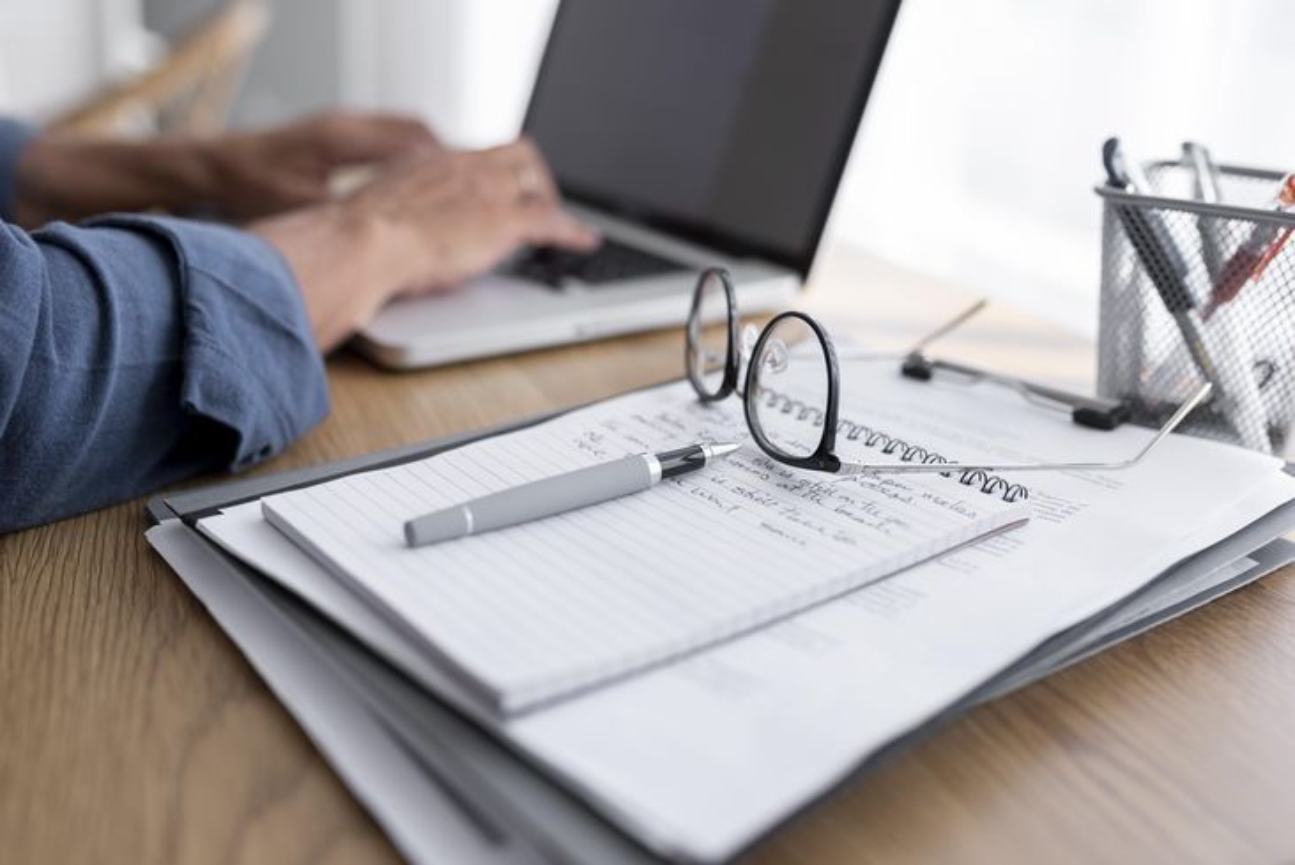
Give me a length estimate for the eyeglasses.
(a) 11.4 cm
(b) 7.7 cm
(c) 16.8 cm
(c)
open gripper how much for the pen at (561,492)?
1.1 cm.
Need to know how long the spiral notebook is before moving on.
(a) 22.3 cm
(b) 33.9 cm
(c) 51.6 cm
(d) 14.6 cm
(a)
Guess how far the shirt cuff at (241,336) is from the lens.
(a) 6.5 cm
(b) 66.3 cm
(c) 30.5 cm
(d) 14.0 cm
(b)
